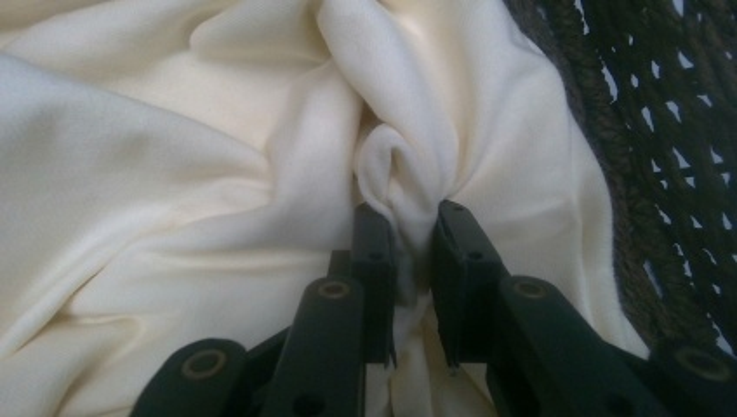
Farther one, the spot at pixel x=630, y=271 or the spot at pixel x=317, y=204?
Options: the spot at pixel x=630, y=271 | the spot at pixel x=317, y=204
the spot at pixel x=630, y=271
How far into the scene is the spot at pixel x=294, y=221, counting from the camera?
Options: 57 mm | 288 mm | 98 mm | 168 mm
98 mm
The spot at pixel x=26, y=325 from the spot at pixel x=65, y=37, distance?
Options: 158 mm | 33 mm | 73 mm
73 mm
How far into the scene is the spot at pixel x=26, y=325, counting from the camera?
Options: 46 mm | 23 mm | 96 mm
96 mm
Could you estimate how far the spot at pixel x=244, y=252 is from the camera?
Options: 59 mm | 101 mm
101 mm
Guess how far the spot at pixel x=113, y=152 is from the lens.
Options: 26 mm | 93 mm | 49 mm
93 mm
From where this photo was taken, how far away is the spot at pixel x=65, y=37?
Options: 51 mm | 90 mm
90 mm
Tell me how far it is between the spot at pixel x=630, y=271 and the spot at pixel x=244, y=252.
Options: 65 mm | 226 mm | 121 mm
121 mm
